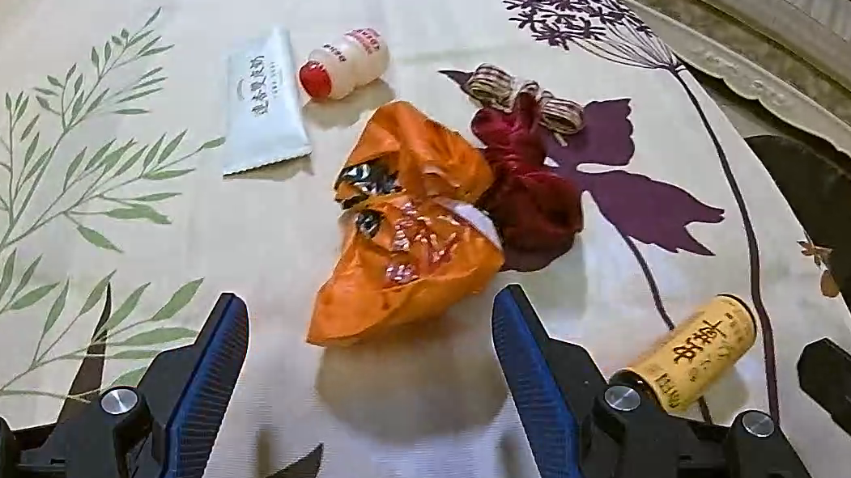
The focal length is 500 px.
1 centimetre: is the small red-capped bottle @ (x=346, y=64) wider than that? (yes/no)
Yes.

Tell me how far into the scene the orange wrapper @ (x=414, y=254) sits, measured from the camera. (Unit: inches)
Approximately 5.2 inches.

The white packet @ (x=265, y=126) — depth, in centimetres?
Approximately 20.4 centimetres.

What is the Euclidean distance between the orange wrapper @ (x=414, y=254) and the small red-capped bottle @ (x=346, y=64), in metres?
Approximately 0.112 metres.

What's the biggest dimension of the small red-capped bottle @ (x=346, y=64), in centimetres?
Approximately 4.3 centimetres.

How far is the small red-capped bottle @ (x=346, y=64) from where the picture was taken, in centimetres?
Approximately 21.5 centimetres.

